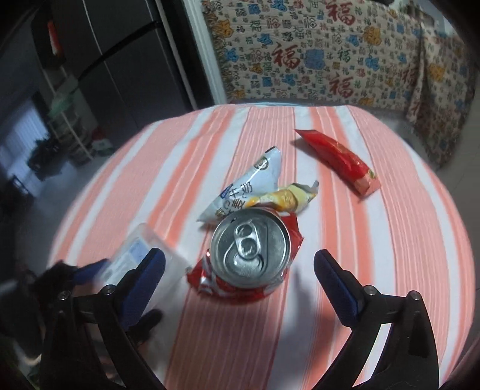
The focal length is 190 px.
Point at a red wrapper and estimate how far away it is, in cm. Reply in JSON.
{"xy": [345, 163], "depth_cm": 18.2}
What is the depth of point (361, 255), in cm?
13.0
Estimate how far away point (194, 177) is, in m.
0.219
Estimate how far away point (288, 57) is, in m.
0.598
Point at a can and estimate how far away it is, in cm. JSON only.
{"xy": [250, 247], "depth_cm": 11.3}
